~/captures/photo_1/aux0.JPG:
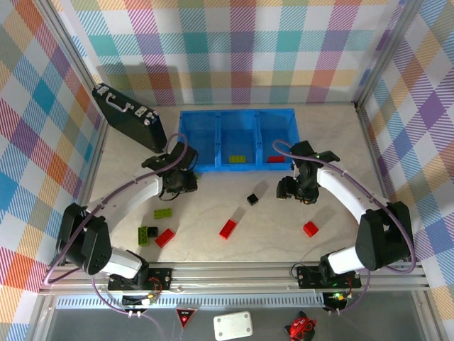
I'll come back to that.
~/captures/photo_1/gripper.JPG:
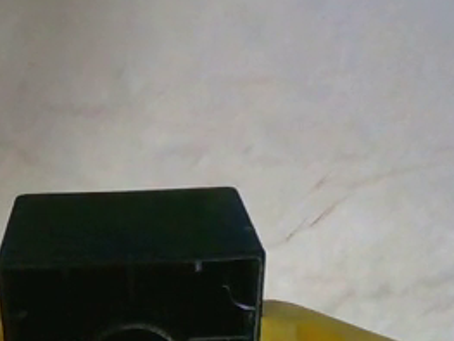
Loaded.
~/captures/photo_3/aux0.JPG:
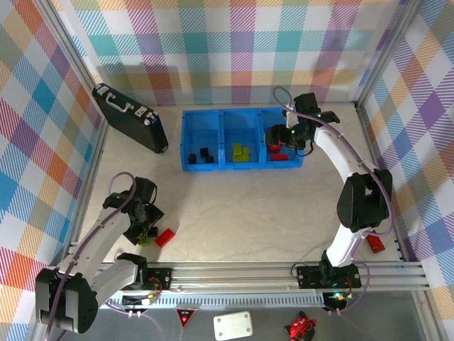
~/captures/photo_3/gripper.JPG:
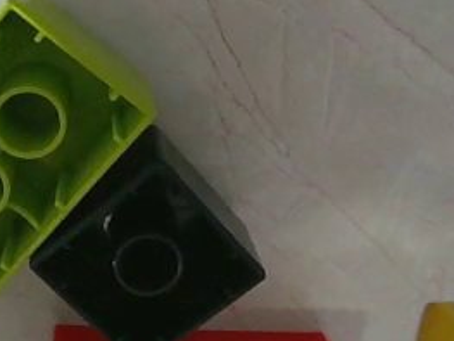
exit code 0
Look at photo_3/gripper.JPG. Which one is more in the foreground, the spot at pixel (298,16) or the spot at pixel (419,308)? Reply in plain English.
Looking at the spot at pixel (298,16) and the spot at pixel (419,308), the camera sits closer to the spot at pixel (298,16).
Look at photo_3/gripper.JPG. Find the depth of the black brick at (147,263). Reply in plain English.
Measured from the camera, the black brick at (147,263) is 12.8 cm away.
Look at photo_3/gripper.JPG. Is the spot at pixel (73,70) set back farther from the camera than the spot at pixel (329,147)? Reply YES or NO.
NO
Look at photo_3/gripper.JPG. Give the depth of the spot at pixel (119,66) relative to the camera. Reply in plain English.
Seen from the camera, the spot at pixel (119,66) lies at a depth of 12.4 cm.
